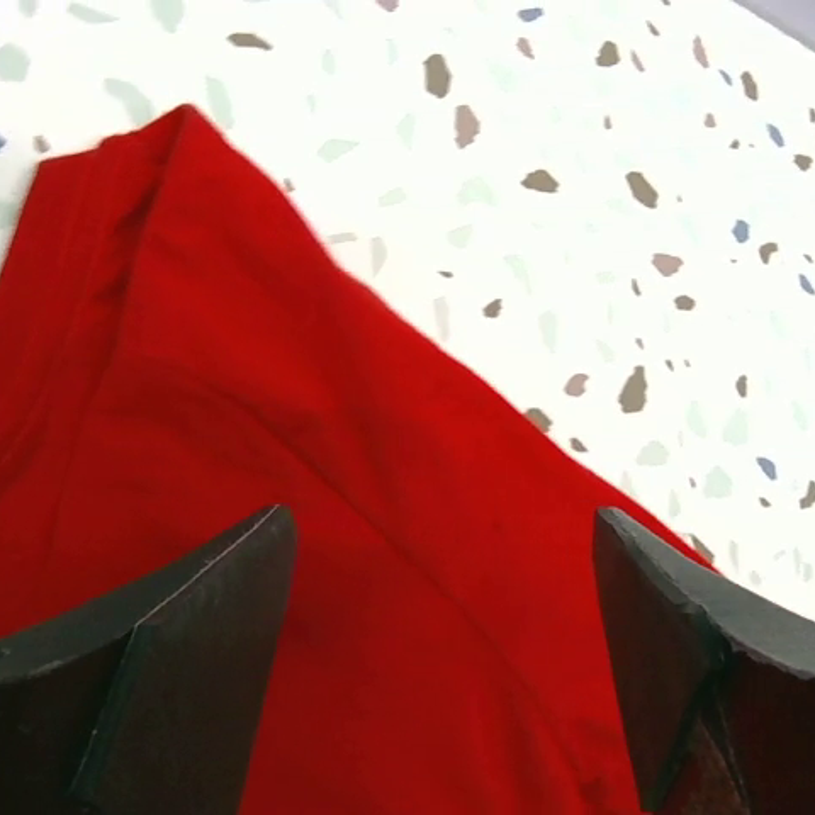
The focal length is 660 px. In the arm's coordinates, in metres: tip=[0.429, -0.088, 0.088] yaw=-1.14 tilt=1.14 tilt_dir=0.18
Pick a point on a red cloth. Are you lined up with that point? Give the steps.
Red cloth: pixel (174, 372)
Spot straight below the gripper: (343, 536)
Error right in the image ≈ -0.054 m
Error up in the image ≈ 0.045 m
Image right, in the arm's axes = (cos(yaw), sin(yaw)) = (cos(-1.14), sin(-1.14)) = (0.418, -0.909)
Image up, in the arm's axes = (-sin(yaw), cos(yaw)) = (0.909, 0.418)
Move = error right · image right + error up · image up = -0.054 · (0.418, -0.909) + 0.045 · (0.909, 0.418) = (0.018, 0.068) m
Target = tip + move = (0.429, -0.088) + (0.018, 0.068) = (0.447, -0.020) m
Length of the move = √(0.018² + 0.068²) = 0.070 m
Lined up (within 0.02 m)? 0.070 ≥ 0.02, so no
